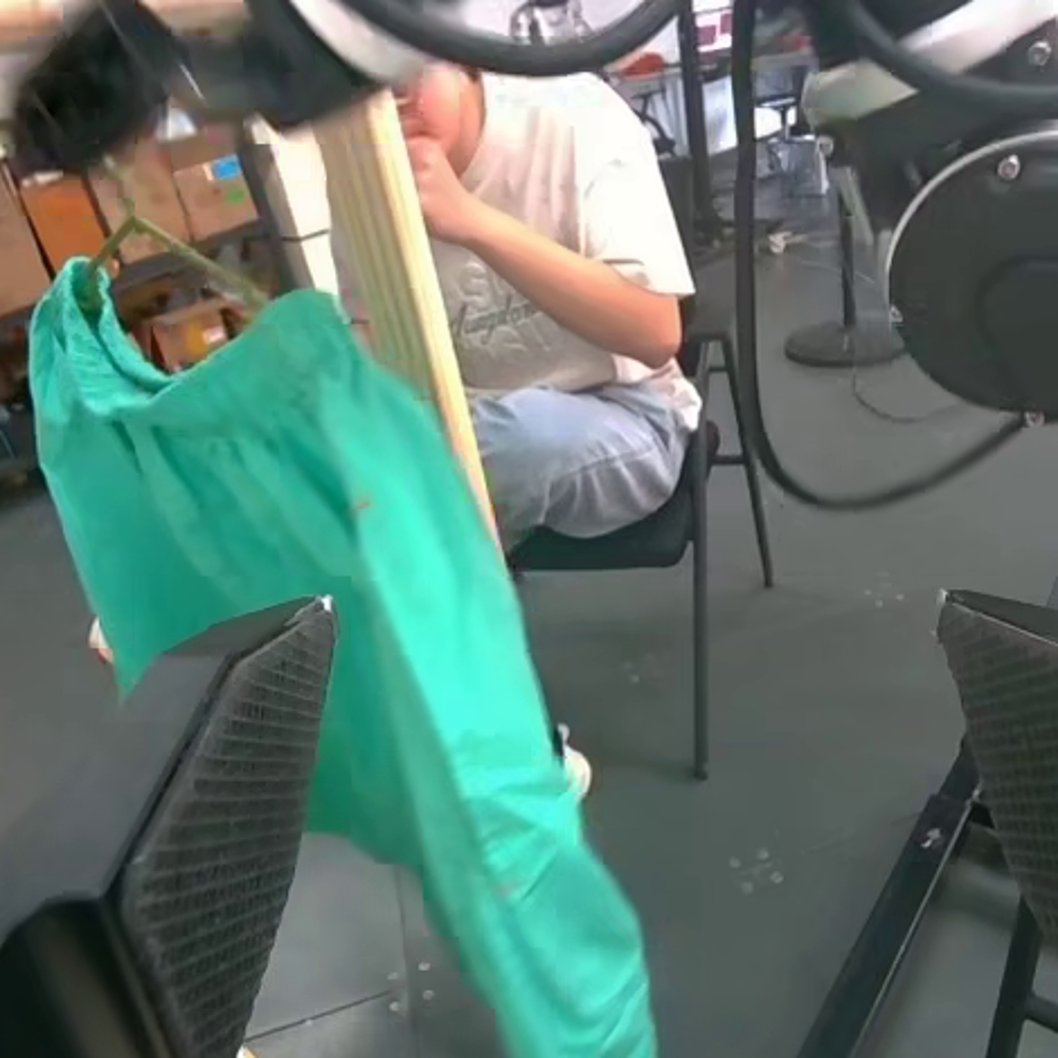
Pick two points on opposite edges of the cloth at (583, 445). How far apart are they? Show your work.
Actual size ≈ 16.9 cm
Endpoints: (576, 395), (597, 535)
Size in the image = √((597 − 576)² + (535 − 395)²) = 142 px
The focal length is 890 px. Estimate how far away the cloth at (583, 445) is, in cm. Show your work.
Depth = focal length × actual size ÷ size in the image = 890 × 16.9 ÷ 142 = 105.9 cm
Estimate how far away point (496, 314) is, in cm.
101.0
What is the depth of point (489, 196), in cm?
97.0
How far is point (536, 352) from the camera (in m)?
1.019
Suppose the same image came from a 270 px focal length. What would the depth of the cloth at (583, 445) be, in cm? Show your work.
Depth = focal length × actual size ÷ size in the image = 270 × 16.9 ÷ 142 = 32.1 cm
